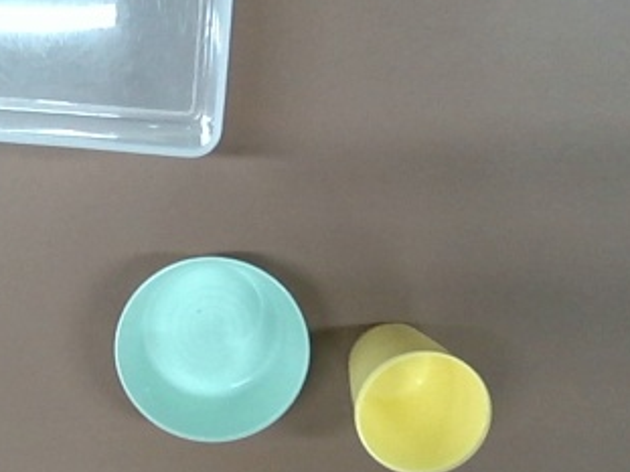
Is the cup nearer than 100 cm to the camera or not? It may not be in the frame, in which case answer "None".
yes
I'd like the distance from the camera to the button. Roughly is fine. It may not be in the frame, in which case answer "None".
None
Checking: how far is the bowl from my camera right now? Roughly is fine. It may not be in the frame, in which case answer "None".
52 cm
Range to the spot at pixel (x=545, y=86)? Roughly is fine.
52 cm
